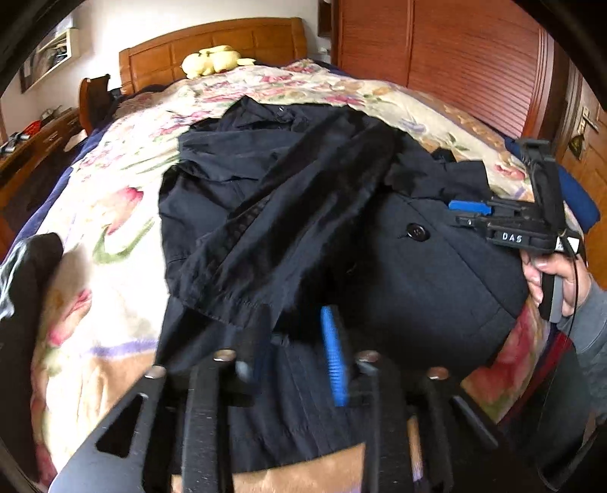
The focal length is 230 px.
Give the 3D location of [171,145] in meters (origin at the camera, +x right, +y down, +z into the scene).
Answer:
(-0.276, -0.242, 0.426)

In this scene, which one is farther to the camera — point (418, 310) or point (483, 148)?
point (483, 148)

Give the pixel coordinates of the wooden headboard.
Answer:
(212, 41)

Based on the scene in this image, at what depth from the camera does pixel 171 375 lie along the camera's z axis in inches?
2.68

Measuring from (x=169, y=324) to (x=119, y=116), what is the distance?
136.6 centimetres

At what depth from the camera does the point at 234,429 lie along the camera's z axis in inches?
4.20

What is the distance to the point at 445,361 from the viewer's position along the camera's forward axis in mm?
124

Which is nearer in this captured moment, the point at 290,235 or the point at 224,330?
the point at 224,330

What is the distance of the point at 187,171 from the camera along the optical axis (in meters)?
0.29

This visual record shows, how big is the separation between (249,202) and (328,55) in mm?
1995

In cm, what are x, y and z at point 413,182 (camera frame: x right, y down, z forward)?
(15.3, -9.5, 27.0)

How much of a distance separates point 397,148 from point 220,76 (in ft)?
4.23

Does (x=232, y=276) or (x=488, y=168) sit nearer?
(x=232, y=276)

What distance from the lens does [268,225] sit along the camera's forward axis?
7.45 inches

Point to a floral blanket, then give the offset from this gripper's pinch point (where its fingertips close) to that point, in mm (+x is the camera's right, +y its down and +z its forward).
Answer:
(114, 212), offset (-280, -99, 147)

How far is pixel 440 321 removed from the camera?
14.7 centimetres

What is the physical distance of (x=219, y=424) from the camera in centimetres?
4.8

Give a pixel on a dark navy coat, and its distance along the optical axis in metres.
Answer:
(288, 212), 0.200 metres

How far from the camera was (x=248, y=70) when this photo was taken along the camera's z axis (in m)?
1.09

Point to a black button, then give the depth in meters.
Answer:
(417, 231), 0.215 meters

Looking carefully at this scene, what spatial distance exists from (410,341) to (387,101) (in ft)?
2.52
